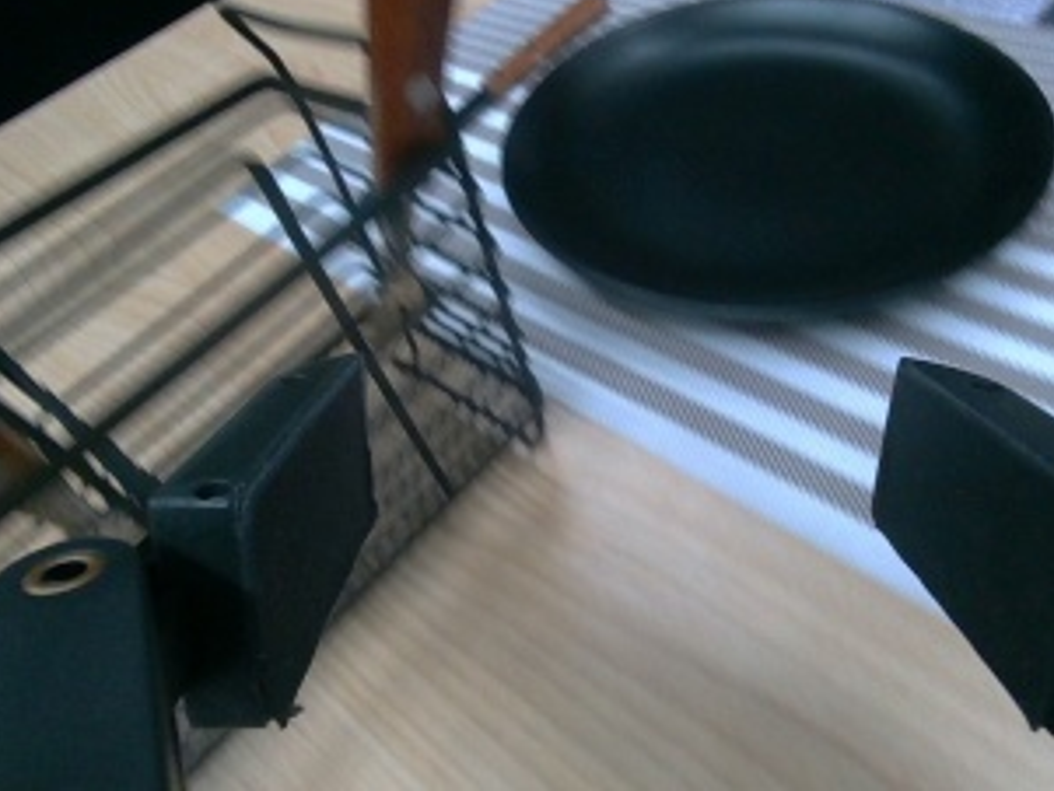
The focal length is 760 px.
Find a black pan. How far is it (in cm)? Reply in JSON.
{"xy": [779, 152], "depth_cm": 32.0}
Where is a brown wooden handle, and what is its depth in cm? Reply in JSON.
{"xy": [583, 12], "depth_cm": 42.0}
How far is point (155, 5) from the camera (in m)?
1.01
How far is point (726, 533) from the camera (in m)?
0.23
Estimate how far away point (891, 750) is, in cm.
18.9
